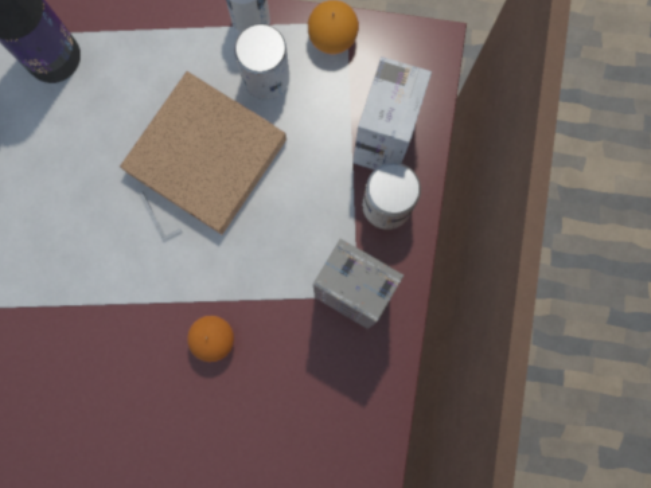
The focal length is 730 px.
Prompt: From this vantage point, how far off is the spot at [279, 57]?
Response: Approx. 1.028 m.

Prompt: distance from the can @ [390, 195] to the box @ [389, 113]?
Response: Approx. 0.114 m.

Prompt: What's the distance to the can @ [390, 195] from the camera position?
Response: Approx. 0.998 m.

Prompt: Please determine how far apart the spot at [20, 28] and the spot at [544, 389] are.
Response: Approx. 1.304 m.

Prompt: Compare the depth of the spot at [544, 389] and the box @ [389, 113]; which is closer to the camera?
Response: The box @ [389, 113].

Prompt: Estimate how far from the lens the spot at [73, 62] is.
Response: Approx. 1.120 m.

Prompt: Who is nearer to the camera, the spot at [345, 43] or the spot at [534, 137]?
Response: The spot at [534, 137].

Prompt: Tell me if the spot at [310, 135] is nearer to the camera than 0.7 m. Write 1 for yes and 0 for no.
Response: 0

